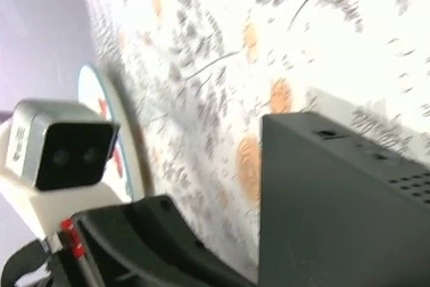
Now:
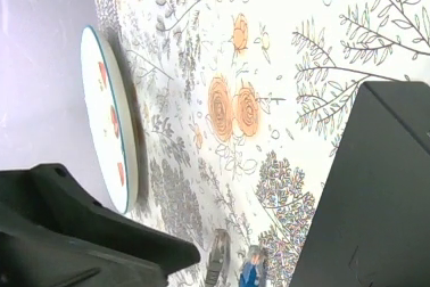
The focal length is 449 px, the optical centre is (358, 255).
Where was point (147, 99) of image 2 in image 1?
[157, 144]
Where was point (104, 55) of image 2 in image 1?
[106, 93]
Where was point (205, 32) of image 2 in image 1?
[233, 90]
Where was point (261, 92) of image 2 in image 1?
hidden
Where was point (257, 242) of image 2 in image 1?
out of view
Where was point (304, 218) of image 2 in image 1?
out of view
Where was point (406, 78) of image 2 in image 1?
out of view
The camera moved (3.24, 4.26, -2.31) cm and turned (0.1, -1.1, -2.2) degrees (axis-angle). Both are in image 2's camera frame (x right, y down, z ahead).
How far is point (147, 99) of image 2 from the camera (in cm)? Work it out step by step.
In image 1: (157, 144)
Lens distortion: small
Corrected for the turn = (157, 144) rotated by (-0.1, 1.1, 2.2) degrees = (172, 138)
Shift in y = 138 - 99 = 39 px
Pixels from centre = 138 - 255 = -117 px
Depth = (focal length * move down - pixels from centre * move ahead) / shift = (449 * 4.26 - (-117) * (-2.31)) / 39 = (1912.74 - 270.27) / 39 = 1642.47 / 39 = 42.1 cm
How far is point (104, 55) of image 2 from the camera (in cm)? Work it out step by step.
In image 1: (106, 93)
Lens distortion: too large to triangulate
Estimated depth: about 43.0 cm
